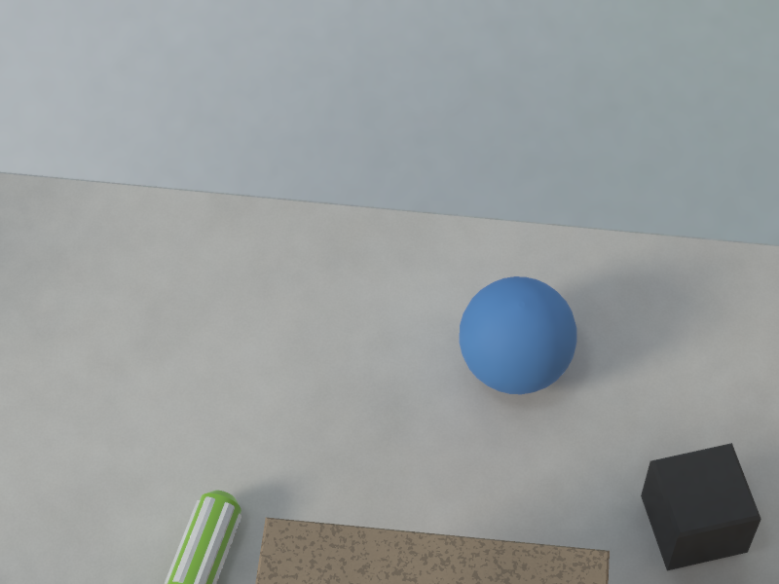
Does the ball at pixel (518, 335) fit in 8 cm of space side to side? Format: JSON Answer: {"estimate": true}
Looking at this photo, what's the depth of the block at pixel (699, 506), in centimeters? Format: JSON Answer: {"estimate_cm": 62.7}
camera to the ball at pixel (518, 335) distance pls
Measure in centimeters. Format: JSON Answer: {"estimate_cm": 65.1}
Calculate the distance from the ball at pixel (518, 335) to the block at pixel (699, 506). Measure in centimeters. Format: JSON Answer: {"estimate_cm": 8.6}
